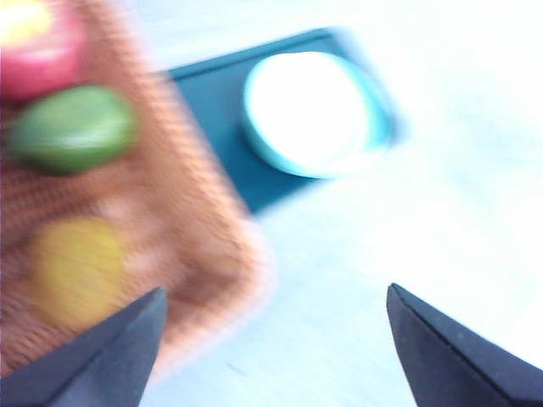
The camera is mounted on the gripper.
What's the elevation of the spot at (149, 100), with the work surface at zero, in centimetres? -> 6.2 centimetres
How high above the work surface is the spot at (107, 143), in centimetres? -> 4.7 centimetres
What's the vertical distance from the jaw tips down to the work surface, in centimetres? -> 19.8 centimetres
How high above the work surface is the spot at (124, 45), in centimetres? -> 6.3 centimetres
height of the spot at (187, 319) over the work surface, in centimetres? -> 6.1 centimetres
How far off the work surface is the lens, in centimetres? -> 31.4 centimetres
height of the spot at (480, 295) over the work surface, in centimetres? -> 0.0 centimetres
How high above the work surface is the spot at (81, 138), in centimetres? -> 5.4 centimetres
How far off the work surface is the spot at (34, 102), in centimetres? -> 5.1 centimetres
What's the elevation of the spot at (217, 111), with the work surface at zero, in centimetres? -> 0.0 centimetres
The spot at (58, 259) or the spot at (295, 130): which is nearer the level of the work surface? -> The spot at (295, 130)
